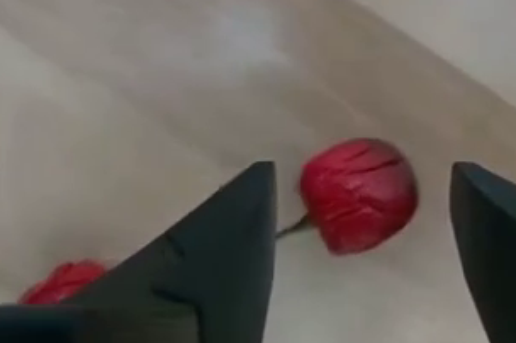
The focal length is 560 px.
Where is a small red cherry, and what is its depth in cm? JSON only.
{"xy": [357, 194], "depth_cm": 11.2}
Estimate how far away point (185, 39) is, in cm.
11.3
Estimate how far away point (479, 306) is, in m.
0.094
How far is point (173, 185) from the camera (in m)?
0.117
